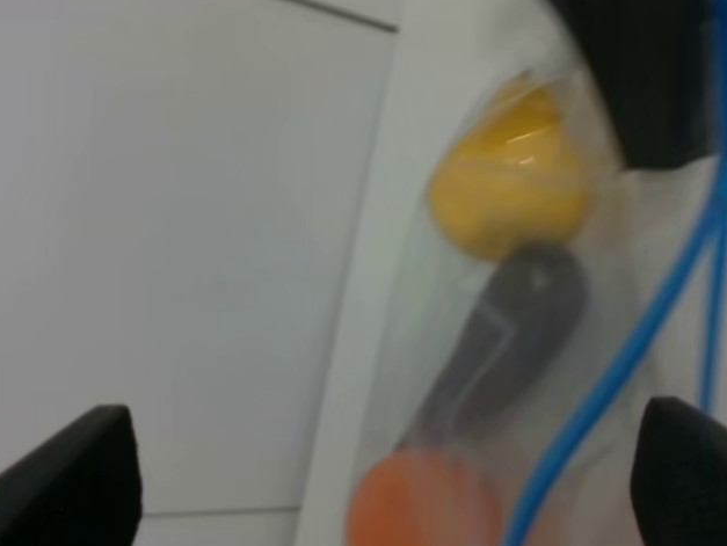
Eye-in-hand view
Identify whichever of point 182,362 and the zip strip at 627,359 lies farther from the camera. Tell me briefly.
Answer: Probably point 182,362.
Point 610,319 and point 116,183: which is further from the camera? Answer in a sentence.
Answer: It's point 116,183.
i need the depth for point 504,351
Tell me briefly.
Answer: Estimated at 38.1 cm.
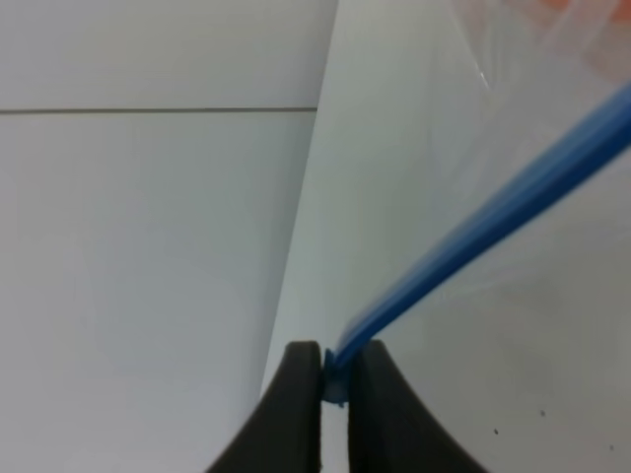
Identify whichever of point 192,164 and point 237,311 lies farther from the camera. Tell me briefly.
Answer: Probably point 237,311.
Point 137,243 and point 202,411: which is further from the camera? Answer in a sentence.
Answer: It's point 202,411.
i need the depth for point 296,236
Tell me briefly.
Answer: Estimated at 44.7 cm.
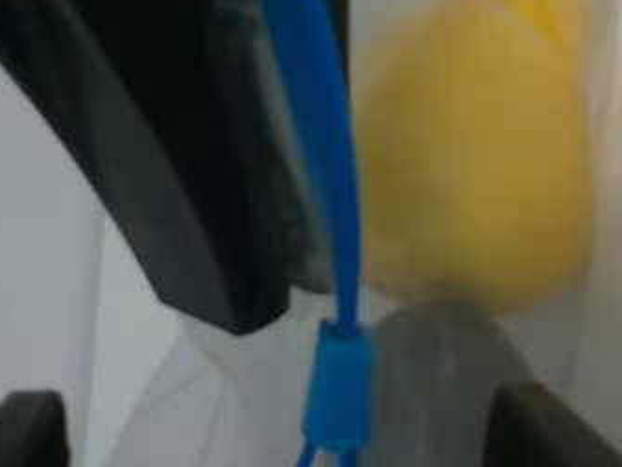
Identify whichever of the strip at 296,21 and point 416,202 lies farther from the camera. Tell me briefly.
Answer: Probably point 416,202.
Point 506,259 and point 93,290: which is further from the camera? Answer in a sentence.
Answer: It's point 93,290.
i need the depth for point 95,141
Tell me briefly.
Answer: Estimated at 10.3 cm.
